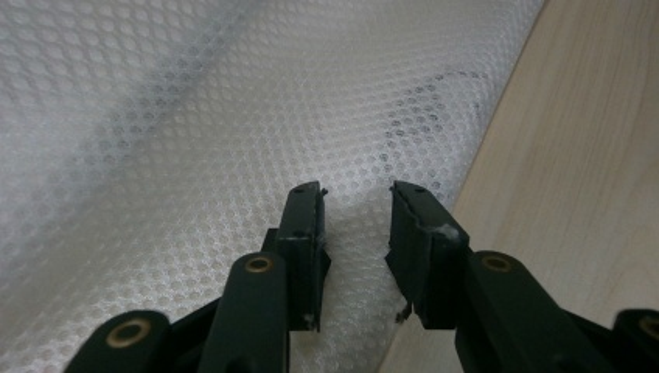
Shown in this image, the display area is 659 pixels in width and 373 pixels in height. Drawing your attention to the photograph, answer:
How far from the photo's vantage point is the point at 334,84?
0.15m

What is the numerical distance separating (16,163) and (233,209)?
0.243 ft

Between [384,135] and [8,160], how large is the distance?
0.416 ft

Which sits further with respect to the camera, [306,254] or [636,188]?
[636,188]

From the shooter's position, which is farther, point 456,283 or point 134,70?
point 134,70

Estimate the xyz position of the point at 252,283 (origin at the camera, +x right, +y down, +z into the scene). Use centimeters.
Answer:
(-1.4, 1.8, 6.3)

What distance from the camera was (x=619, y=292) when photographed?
13.1 cm

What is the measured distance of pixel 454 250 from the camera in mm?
70

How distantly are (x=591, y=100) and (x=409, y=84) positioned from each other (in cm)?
9.4

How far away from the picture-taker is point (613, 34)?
0.18 meters

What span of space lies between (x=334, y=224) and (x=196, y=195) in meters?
0.04

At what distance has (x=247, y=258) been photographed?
7.1cm

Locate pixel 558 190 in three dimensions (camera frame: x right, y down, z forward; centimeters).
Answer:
(10.1, 0.2, 14.8)

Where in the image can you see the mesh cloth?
[235,117]

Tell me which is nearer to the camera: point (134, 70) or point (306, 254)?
point (306, 254)

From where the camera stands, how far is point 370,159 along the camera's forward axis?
11.7 centimetres

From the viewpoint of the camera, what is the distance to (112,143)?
12.9cm

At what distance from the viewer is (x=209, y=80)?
0.13 m
